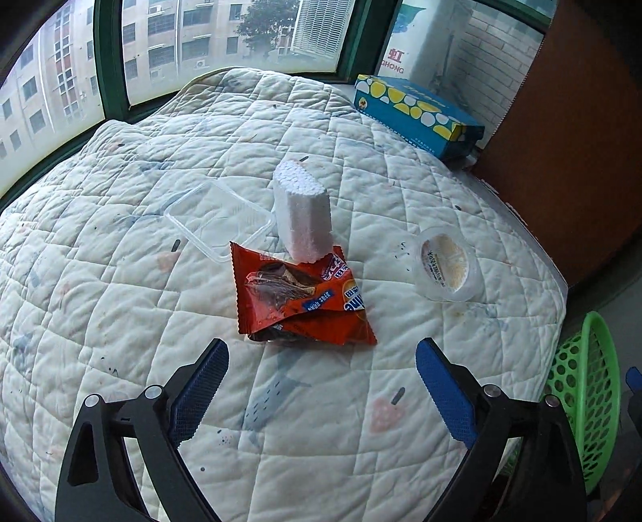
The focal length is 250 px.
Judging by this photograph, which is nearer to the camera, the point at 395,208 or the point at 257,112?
the point at 395,208

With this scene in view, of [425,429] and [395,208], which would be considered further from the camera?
[395,208]

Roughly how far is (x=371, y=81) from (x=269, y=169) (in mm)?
295

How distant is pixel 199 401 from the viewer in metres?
0.075

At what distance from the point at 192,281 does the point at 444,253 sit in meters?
0.215

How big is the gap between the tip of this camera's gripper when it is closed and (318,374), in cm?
4.5

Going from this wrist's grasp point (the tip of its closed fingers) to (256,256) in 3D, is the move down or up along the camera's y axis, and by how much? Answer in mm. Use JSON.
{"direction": "up", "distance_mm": 46}

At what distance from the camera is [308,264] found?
188mm

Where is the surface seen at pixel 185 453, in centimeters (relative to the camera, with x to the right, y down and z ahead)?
(-8.9, 11.9, 11.1)

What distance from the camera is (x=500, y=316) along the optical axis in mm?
209

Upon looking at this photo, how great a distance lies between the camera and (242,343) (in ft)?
0.530

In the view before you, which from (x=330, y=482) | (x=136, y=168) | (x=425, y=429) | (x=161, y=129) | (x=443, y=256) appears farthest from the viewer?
(x=161, y=129)

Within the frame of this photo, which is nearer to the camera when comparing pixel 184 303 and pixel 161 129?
pixel 184 303

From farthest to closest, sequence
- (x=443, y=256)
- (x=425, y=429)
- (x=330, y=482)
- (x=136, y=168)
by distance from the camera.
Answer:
(x=136, y=168) → (x=443, y=256) → (x=425, y=429) → (x=330, y=482)

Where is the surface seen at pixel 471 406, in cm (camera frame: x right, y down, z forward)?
(4.9, 4.3, 6.1)

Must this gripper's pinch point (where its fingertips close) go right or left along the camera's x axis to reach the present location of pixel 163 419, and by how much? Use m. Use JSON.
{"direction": "left", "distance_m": 0.048}

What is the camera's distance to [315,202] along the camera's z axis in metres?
0.150

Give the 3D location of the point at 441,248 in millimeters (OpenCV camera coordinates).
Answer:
(108, -22, 200)

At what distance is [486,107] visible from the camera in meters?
0.693

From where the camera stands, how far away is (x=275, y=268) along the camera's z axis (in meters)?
0.165

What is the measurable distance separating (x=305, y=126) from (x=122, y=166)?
0.279 m

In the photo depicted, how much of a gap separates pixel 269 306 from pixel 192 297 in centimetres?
7.1

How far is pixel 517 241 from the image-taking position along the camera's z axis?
28.5cm

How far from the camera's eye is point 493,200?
0.347 meters

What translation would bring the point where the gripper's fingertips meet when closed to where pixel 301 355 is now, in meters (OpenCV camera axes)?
(-0.013, 0.022, 0.034)

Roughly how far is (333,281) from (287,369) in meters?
0.068

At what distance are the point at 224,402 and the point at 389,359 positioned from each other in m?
0.122
